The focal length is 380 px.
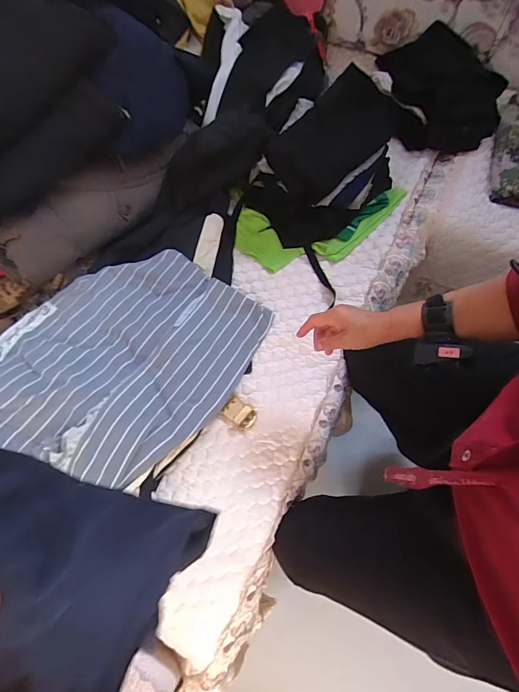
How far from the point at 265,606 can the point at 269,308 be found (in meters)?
0.554

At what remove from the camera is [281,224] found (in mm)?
815

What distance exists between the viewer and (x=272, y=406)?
0.675 metres

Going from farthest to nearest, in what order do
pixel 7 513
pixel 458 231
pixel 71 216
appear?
pixel 458 231
pixel 71 216
pixel 7 513

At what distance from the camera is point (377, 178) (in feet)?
2.571

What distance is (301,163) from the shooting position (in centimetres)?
76.1

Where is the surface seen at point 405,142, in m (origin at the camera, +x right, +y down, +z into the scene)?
(0.329, -0.458, 0.857)

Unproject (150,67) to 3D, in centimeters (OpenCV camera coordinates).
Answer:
(-19.6, -50.2, 68.6)

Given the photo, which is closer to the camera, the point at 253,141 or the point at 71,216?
the point at 71,216

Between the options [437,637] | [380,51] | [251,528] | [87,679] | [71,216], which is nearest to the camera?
[87,679]

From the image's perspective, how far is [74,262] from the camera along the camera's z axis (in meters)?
0.734

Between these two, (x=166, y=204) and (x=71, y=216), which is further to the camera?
(x=166, y=204)

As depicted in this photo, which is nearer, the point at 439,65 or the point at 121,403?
the point at 121,403

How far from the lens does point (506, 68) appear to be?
33.47 inches

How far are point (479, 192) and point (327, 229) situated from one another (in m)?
0.339

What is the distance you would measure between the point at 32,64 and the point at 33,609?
0.737 m

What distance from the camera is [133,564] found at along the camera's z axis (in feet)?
0.992

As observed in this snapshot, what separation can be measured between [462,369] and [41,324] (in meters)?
0.681

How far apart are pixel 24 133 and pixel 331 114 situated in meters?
0.557

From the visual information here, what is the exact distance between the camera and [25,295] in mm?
721

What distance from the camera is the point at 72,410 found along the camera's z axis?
0.614 metres

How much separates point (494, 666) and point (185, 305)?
0.670m

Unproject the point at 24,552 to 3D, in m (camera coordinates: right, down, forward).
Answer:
(-0.181, 0.159, 0.297)
